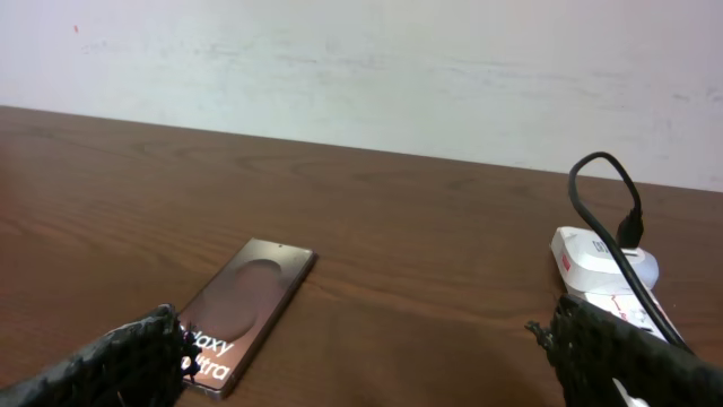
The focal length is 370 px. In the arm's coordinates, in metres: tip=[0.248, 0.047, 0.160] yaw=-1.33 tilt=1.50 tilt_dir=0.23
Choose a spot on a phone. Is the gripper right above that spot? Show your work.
Phone: pixel (232, 312)
Where the gripper would land: below the image
Error right in the image: about -0.103 m
Error up in the image: about 0.159 m
Image right, in the arm's axes = (cos(yaw), sin(yaw)) = (cos(-1.33), sin(-1.33)) = (0.238, -0.971)
Image up, in the arm's axes = (-sin(yaw), cos(yaw)) = (0.971, 0.238)
Move = error right * image right + error up * image up = -0.103 * (0.238, -0.971) + 0.159 * (0.971, 0.238) = (0.130, 0.138) m
Target = tip + move = (0.248, 0.047) + (0.130, 0.138) = (0.378, 0.185) m
Length of the move = sqrt(0.130^2 + 0.138^2) = 0.190 m
Lined up (within 0.02 m)? 0.190 >= 0.02, so no
